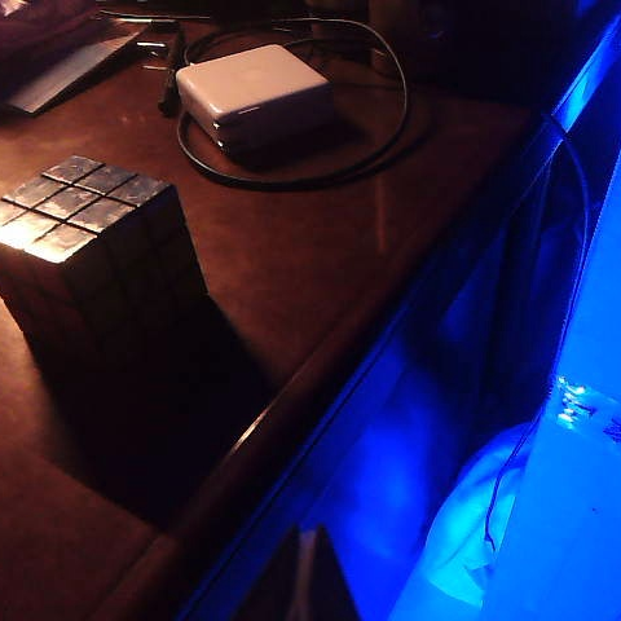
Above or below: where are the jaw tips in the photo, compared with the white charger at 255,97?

Below.

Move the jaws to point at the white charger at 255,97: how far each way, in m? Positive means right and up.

-0.062, 0.004

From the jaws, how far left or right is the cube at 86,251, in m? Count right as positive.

-0.090

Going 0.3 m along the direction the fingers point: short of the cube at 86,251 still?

No.

